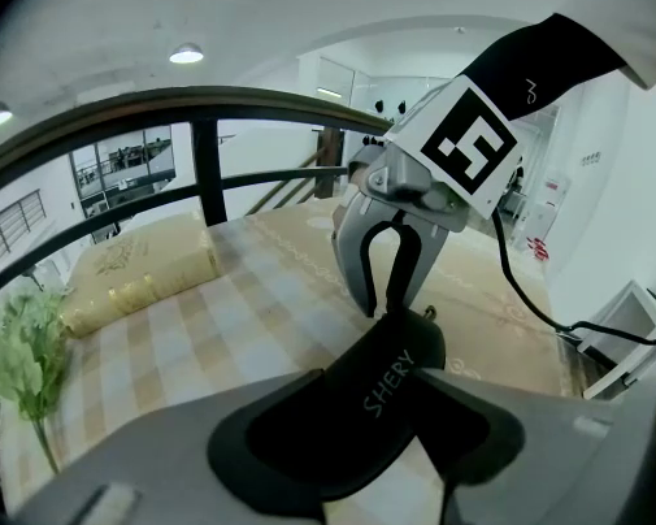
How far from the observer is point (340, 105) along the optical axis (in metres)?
0.559

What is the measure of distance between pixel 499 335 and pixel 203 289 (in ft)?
1.205

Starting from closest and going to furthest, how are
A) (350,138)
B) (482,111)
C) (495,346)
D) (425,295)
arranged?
(482,111) → (495,346) → (425,295) → (350,138)

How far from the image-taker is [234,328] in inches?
7.28

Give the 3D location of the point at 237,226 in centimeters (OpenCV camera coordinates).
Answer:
(-17.6, -6.9, 37.1)

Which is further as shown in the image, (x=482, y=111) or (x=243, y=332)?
(x=243, y=332)

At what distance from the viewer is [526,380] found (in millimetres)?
120

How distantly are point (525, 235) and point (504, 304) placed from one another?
2412 millimetres

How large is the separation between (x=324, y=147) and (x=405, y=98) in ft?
7.167

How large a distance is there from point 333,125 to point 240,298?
0.644 metres

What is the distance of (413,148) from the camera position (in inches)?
3.94

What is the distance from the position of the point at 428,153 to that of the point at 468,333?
196 mm

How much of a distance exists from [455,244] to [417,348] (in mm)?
355

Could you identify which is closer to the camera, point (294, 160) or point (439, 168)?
point (439, 168)

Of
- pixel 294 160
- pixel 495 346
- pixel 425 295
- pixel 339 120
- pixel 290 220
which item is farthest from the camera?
pixel 294 160

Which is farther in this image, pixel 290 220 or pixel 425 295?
pixel 290 220

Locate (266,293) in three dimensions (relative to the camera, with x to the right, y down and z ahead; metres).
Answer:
(-0.072, 0.035, 0.229)

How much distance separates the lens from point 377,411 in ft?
0.273

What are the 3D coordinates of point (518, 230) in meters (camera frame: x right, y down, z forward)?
(2.357, -0.447, 1.748)

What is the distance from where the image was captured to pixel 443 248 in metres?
0.349

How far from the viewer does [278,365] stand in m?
0.155

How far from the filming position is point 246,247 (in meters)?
0.310

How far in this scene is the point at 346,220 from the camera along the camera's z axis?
0.483 ft
